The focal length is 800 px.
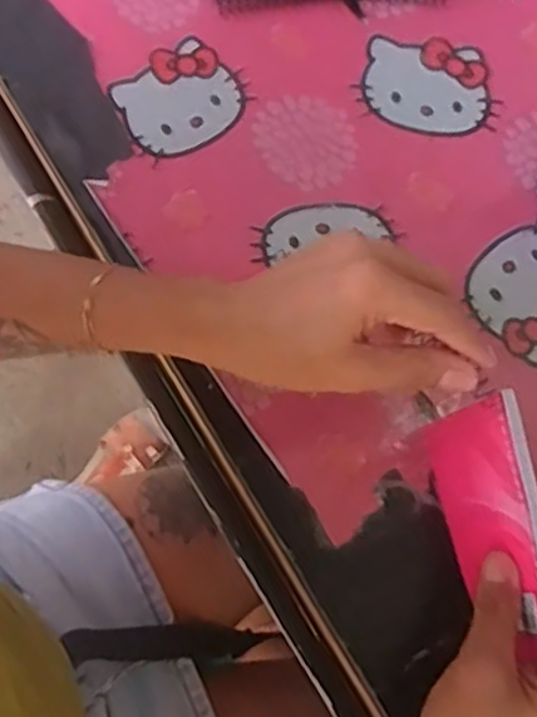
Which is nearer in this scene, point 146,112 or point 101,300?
point 101,300

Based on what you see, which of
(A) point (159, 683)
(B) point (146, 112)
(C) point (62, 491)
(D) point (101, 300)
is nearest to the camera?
(D) point (101, 300)

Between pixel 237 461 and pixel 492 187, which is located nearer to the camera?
pixel 237 461

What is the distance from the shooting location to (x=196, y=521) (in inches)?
25.08

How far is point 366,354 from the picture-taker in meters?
0.386

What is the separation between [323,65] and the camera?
0.535 m

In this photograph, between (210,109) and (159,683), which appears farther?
(159,683)

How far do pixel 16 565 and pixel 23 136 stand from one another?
31.4 centimetres

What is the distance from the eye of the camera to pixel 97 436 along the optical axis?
133.9 centimetres

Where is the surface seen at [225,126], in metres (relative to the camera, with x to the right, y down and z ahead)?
(-0.030, -0.151, 0.517)

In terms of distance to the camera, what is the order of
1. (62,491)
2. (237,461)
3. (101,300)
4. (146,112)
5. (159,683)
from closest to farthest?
(101,300), (237,461), (146,112), (159,683), (62,491)

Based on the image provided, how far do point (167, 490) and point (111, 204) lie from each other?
0.865 ft

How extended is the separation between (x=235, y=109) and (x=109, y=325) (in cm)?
19.8

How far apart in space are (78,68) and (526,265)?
0.312 m

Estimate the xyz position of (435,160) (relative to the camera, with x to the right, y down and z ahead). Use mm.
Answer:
(104, -127, 523)

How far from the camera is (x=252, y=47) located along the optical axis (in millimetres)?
534

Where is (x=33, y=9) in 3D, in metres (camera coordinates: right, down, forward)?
(-0.160, -0.235, 0.524)

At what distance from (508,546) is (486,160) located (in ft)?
0.827

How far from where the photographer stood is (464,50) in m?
0.549

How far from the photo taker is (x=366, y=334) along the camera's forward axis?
0.390 m

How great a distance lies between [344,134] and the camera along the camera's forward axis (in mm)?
522

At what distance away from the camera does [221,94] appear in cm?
52.2

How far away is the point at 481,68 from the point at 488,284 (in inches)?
6.01
